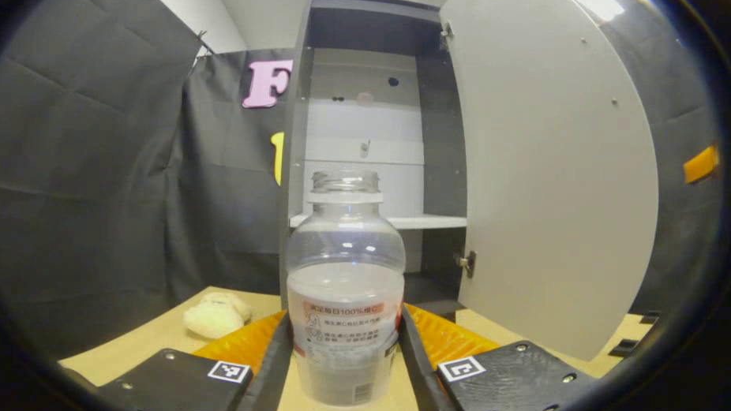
- Is the distance from the camera to the surface at (453, 256) smaller than the distance from the camera to the surface at (540, 131)?
Options: Yes | No
- No
- Would you say the surface at (167, 190) is behind the surface at (270, 28), depth-wise, from the camera's view?
Options: No | Yes
- No
- In terms of distance to the camera, which is greater: the surface at (266, 287) or the surface at (489, 272)?
Options: the surface at (489, 272) | the surface at (266, 287)
- the surface at (266, 287)
- Any idea how far the surface at (270, 28) is from the surface at (266, 287)?
Options: 532.1cm | 310.6cm
- 310.6cm
- How far away does the surface at (448, 233) sit from the point where this was shot?
Options: 20.3cm | 58.0cm | 28.8cm | 40.9cm
- 58.0cm
